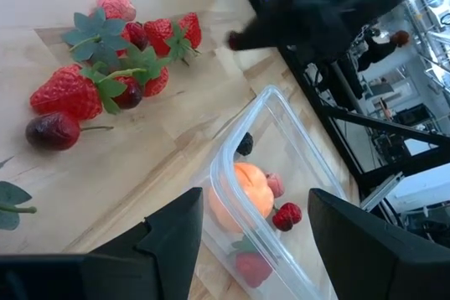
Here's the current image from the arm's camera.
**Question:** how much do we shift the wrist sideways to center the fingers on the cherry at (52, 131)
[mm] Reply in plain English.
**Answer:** Relative to the jaws, the side-to-side position of the cherry at (52, 131) is 101 millimetres left.

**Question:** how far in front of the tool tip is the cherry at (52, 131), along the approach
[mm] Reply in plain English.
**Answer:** Counting only the direction the gripper points, the cherry at (52, 131) is ahead of the jaw tips by 36 millimetres.

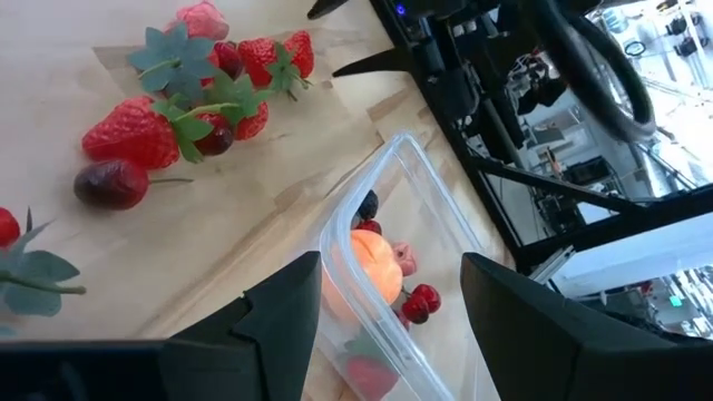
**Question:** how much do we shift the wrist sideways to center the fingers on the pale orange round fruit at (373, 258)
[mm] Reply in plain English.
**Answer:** Relative to the jaws, the side-to-side position of the pale orange round fruit at (373, 258) is 2 millimetres left.

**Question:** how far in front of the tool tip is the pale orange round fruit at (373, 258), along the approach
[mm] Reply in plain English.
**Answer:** Counting only the direction the gripper points, the pale orange round fruit at (373, 258) is ahead of the jaw tips by 95 millimetres.

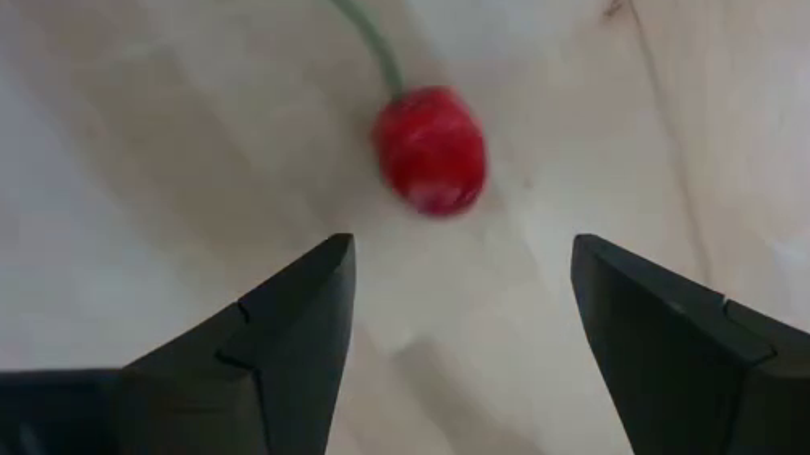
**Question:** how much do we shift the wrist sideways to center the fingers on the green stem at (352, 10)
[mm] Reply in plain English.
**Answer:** Relative to the jaws, the side-to-side position of the green stem at (352, 10) is 25 millimetres left.

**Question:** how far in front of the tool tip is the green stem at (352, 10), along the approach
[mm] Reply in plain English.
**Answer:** Counting only the direction the gripper points, the green stem at (352, 10) is ahead of the jaw tips by 9 millimetres.

